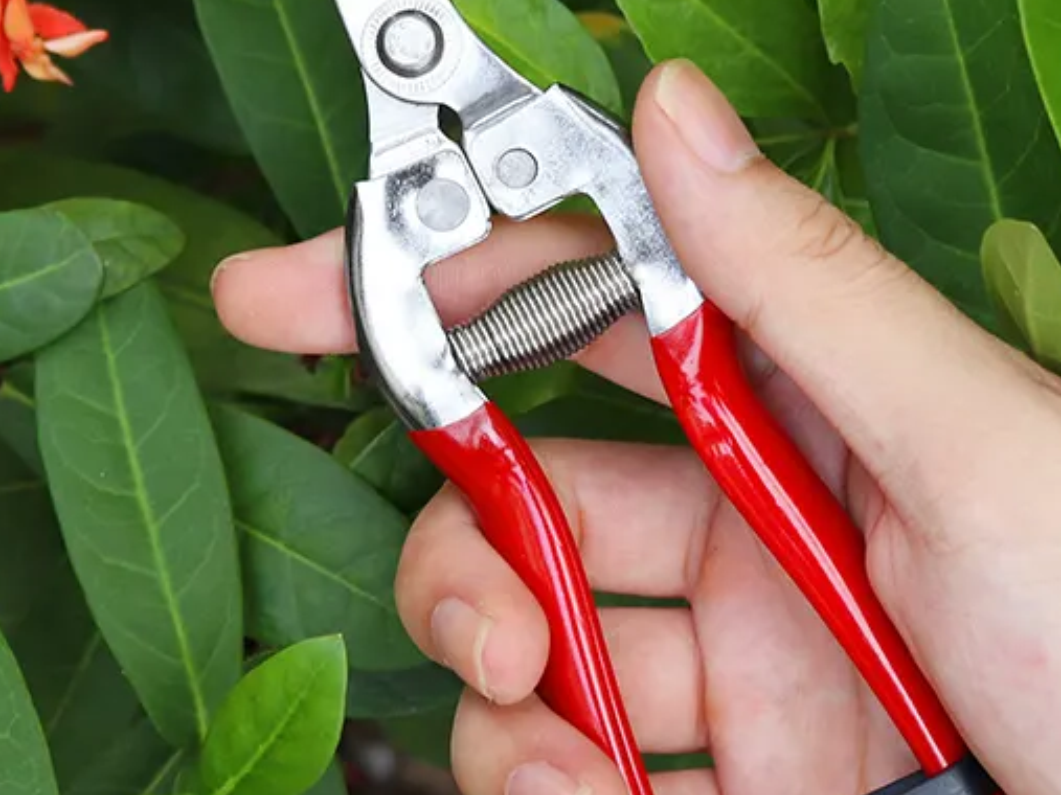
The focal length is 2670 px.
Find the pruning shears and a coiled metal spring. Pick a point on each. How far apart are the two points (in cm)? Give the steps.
Pruning shears: pixel (559, 321), depth ≈ 33.2 cm
Coiled metal spring: pixel (545, 319), depth ≈ 33.1 cm
Gap across the image ≈ 0.2 cm
Depth gap = 33.2 − 33.1 = 0.1 cm
Distance = √(gap across the image² + depth gap²) = √(0.2² + 0.1²) = 0.2 cm
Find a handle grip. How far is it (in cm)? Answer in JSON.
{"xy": [574, 662], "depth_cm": 33.9}
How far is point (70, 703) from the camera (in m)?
0.393
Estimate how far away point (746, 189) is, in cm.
31.5
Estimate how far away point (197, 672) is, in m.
0.350
